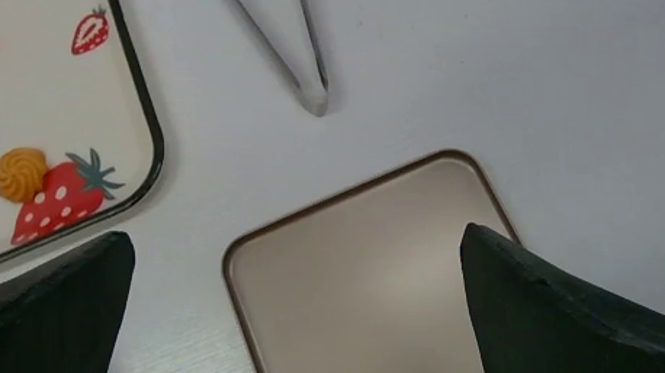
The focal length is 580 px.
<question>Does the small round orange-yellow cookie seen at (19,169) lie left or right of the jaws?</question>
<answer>left</answer>
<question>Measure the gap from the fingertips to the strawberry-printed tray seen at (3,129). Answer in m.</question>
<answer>0.37</answer>
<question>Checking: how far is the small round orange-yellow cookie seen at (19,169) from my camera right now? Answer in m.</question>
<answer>0.42</answer>
